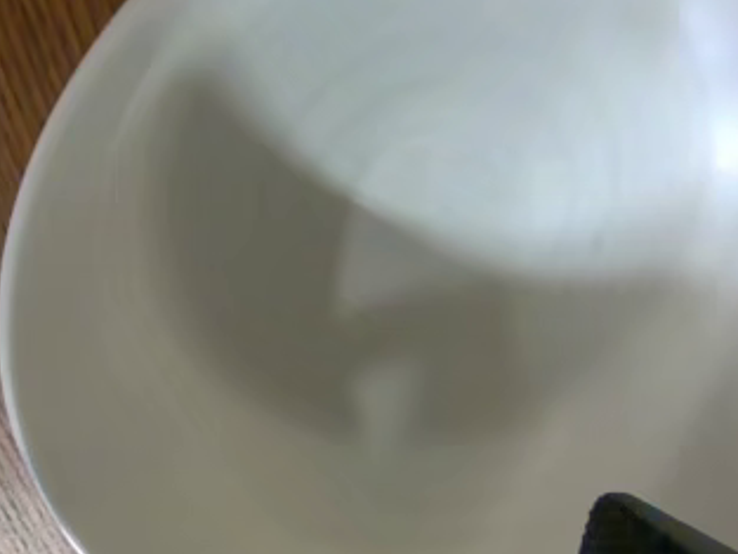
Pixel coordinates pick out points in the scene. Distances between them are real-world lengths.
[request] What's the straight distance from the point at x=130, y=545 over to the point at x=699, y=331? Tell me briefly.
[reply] About 9.7 centimetres.
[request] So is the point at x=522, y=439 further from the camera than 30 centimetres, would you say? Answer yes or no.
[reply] no
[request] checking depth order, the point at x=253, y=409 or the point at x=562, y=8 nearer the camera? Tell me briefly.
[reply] The point at x=562, y=8 is closest.
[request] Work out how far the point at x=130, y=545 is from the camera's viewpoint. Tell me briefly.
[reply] I'd estimate 9.8 centimetres.
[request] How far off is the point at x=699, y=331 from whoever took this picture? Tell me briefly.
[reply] Somewhere near 13.7 centimetres.
